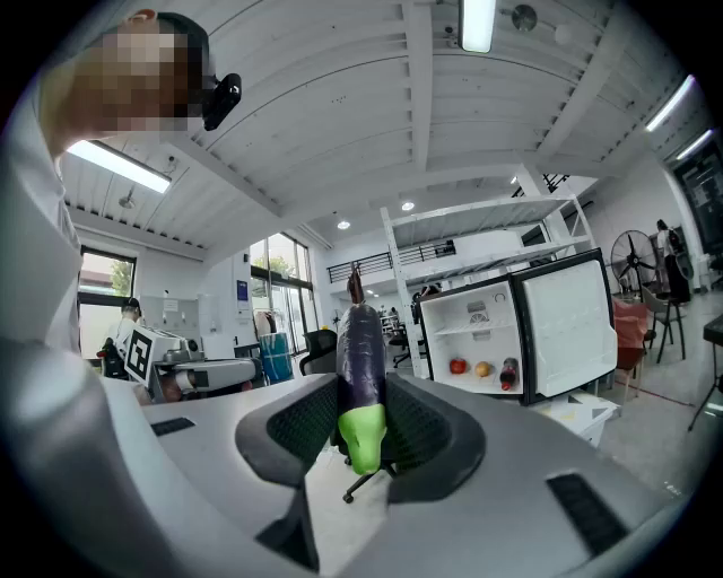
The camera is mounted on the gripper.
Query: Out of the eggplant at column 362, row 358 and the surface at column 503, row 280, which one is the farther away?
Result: surface at column 503, row 280
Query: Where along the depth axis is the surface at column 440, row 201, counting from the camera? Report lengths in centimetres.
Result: 489.7
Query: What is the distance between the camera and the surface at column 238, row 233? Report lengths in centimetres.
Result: 226.0
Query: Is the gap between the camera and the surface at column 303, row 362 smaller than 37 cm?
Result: no
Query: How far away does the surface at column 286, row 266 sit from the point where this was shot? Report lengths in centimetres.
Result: 533.0
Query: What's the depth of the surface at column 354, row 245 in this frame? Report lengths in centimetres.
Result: 712.4
